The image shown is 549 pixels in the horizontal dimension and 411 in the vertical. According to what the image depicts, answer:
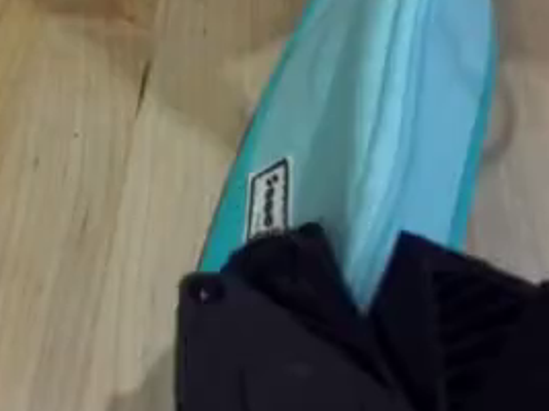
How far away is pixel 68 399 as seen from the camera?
0.227m

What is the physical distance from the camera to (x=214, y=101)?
0.307 m

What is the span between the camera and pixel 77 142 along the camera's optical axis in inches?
10.96

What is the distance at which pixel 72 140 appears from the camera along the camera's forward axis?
27.9 centimetres

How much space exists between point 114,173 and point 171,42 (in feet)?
0.244

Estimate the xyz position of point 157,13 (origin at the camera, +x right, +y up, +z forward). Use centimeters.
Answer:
(-5.2, 8.5, 32.6)

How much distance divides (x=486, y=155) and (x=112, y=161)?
0.157m

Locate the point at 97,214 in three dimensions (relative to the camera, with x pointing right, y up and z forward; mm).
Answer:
(-64, -3, 264)

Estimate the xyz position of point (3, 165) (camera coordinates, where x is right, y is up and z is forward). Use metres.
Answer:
(-0.100, 0.015, 0.264)

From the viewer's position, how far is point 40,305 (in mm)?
240

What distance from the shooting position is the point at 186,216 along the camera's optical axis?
0.273 meters

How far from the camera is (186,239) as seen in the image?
0.879 ft

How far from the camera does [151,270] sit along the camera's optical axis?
0.258m

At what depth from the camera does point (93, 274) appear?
251mm

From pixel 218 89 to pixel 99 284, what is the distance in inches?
4.07

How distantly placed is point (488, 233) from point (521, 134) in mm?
58

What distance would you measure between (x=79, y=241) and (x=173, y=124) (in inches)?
2.60
